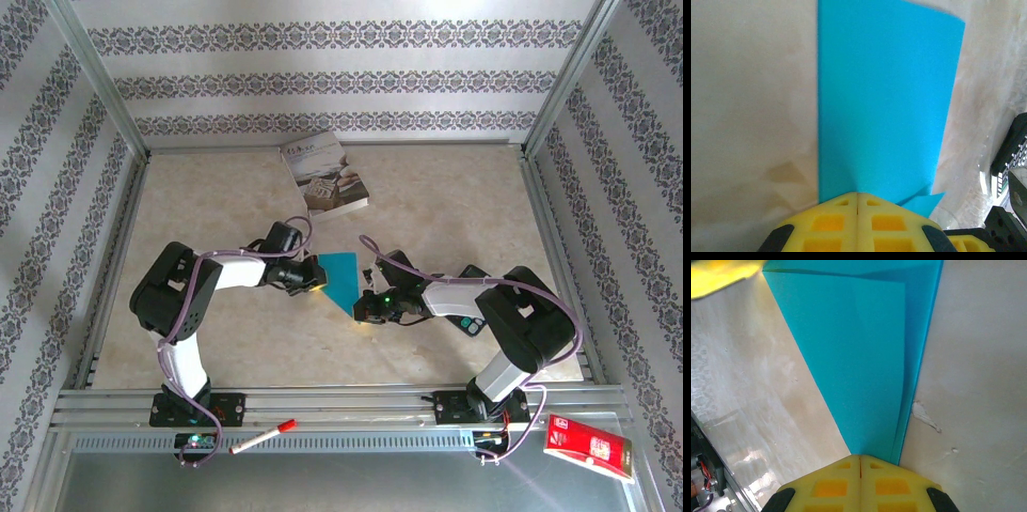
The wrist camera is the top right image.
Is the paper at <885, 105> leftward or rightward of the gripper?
Right.
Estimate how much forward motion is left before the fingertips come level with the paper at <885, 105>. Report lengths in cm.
Approximately 1.6 centimetres.
